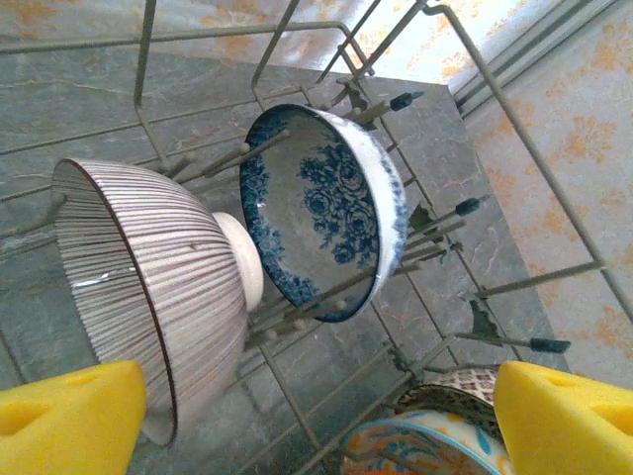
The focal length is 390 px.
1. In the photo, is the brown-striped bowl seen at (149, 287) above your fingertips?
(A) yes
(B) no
A
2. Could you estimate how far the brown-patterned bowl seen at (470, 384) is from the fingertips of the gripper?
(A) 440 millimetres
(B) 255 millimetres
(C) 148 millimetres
C
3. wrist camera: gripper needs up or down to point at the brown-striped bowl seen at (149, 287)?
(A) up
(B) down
A
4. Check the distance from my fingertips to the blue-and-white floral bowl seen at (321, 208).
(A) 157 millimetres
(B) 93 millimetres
A
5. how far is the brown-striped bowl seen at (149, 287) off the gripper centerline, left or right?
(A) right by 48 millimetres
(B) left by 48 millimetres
B
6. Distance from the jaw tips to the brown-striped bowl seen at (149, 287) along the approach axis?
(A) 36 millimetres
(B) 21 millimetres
B
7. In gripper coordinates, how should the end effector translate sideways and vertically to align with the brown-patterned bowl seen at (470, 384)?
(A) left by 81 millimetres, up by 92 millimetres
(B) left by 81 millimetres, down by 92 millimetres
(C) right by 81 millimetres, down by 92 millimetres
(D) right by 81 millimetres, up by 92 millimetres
C
